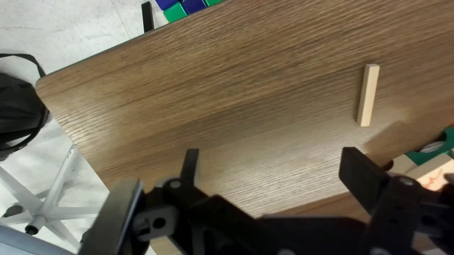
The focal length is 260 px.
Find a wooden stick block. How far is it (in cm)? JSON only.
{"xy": [368, 95], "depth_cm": 28.3}
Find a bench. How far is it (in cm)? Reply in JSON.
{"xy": [212, 88], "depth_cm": 28.6}
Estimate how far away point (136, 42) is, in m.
0.263
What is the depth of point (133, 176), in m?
0.339
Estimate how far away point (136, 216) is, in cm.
10.0
